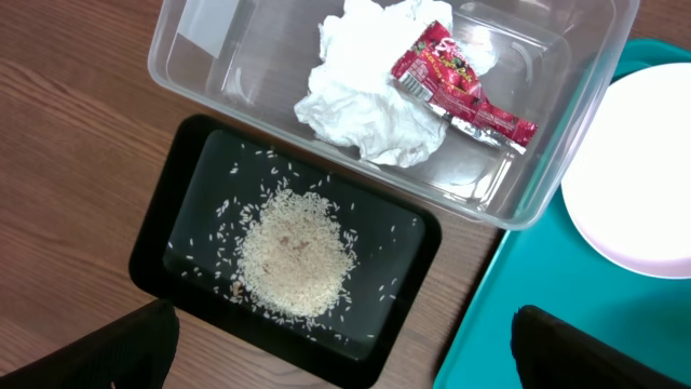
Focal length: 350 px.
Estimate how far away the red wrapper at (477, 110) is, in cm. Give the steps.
Actual span ≈ 12.5 cm
Opposite edges: (413, 46), (514, 147)
Span in pixels = √((514 − 413)² + (147 − 46)²) = 143 px
Depth = focal length × actual span ÷ span in pixels = 350 × 12.5 ÷ 143 = 30.6 cm
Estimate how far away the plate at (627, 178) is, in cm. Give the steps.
Actual span ≈ 17.3 cm
Opposite edges: (626, 77), (626, 268)
Span in pixels = 268 − 77 = 191 px
Depth = focal length × actual span ÷ span in pixels = 350 × 17.3 ÷ 191 = 31.7 cm
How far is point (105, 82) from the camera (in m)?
0.391
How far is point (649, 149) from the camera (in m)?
0.320
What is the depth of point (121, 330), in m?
0.073
